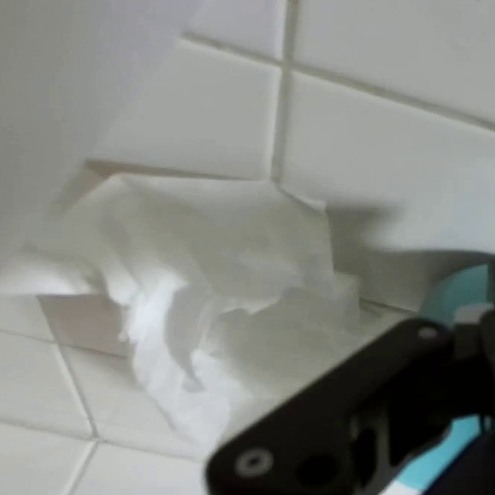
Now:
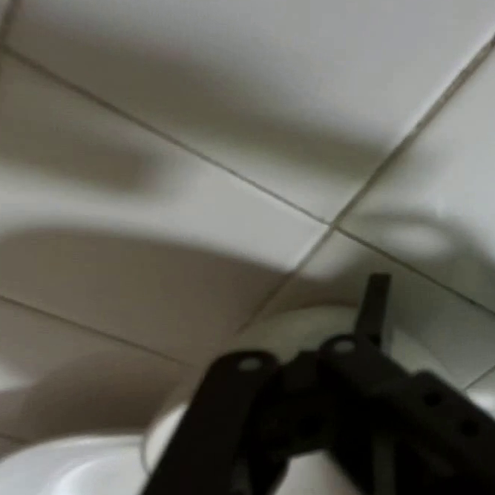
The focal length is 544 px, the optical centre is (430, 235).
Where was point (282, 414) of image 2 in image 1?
on the gripper
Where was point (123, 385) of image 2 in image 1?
out of view
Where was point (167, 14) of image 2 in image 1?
out of view
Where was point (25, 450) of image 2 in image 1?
out of view
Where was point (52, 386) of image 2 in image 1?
out of view
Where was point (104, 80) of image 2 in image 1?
out of view
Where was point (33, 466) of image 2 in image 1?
out of view
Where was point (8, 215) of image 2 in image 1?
out of view
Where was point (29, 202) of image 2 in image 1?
out of view
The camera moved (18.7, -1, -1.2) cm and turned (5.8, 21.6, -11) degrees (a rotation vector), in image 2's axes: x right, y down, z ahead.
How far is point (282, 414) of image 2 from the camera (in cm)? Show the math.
Match in image 1: it moves with the camera, so can't triangulate
Depth by eye ≈ 11.1 cm
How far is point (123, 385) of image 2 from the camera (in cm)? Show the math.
Match in image 1: out of view, so can't triangulate
Depth by eye ≈ 25.9 cm
